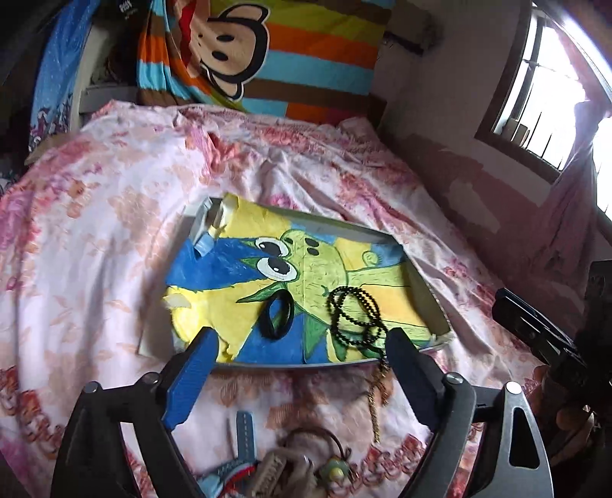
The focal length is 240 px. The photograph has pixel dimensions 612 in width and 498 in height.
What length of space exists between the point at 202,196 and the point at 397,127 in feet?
5.195

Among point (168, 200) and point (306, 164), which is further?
point (306, 164)

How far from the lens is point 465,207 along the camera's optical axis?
916mm

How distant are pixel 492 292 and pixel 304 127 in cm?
119.1

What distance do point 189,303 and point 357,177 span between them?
0.813 m

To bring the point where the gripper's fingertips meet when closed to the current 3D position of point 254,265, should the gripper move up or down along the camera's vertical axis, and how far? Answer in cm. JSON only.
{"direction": "up", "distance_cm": 3.7}

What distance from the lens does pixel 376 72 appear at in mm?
1210

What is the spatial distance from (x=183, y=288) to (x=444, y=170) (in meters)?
1.332

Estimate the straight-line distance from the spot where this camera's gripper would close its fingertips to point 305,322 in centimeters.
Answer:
13.7

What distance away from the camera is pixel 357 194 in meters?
0.701

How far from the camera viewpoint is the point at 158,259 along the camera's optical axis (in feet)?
0.803

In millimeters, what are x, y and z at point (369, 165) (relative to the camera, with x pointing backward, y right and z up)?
(-1079, 338, 514)

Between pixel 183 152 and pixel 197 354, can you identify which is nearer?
pixel 197 354

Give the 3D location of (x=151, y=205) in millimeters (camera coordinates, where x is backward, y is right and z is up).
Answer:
(-253, -196, 80)

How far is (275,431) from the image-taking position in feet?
0.617

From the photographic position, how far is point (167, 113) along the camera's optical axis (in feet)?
1.850

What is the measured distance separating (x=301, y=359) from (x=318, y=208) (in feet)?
1.175

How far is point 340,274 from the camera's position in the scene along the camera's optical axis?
34.9 centimetres

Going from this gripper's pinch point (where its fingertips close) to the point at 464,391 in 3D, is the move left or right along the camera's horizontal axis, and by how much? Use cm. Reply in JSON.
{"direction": "right", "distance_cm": 5.5}

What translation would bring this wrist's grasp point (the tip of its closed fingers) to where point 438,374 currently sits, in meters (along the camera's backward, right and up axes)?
(0.059, 0.052, -0.006)

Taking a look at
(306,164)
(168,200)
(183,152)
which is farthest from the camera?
(306,164)

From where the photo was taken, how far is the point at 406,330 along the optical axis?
0.983 ft

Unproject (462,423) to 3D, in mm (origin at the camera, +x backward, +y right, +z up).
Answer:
(-45, 47, -45)

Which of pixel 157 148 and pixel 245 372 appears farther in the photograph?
pixel 157 148

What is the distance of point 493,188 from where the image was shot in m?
0.760

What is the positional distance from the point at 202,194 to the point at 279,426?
1.347ft

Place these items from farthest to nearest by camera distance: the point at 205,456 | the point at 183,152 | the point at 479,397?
the point at 183,152 > the point at 205,456 > the point at 479,397
